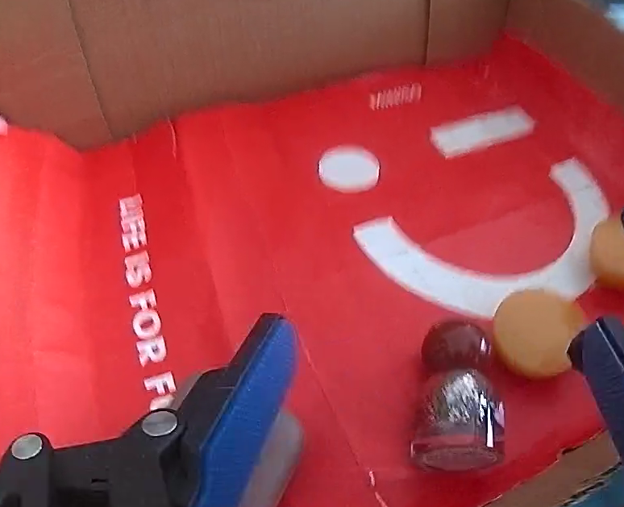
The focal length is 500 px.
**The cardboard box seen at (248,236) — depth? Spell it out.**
Twenty-three centimetres

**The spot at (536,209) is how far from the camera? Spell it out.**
Twenty-three centimetres

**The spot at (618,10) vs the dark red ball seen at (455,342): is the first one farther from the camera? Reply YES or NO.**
YES

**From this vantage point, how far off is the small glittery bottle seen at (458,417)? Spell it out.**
Fifteen centimetres

